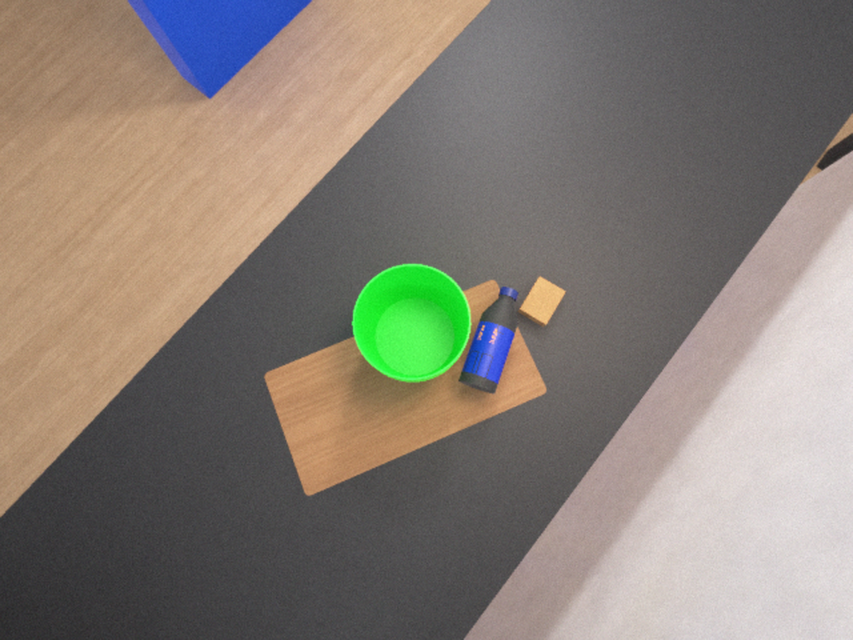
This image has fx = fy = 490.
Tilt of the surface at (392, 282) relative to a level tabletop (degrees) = 86 degrees
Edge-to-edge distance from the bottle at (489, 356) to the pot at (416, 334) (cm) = 1.6 cm
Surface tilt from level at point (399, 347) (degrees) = 0 degrees
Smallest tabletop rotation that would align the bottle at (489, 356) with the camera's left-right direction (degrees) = 70 degrees
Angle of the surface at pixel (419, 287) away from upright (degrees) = 11 degrees
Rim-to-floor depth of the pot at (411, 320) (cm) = 12.4 cm
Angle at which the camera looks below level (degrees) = 78 degrees
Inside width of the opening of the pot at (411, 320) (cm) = 16.1 cm
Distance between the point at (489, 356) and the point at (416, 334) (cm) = 13.3 cm
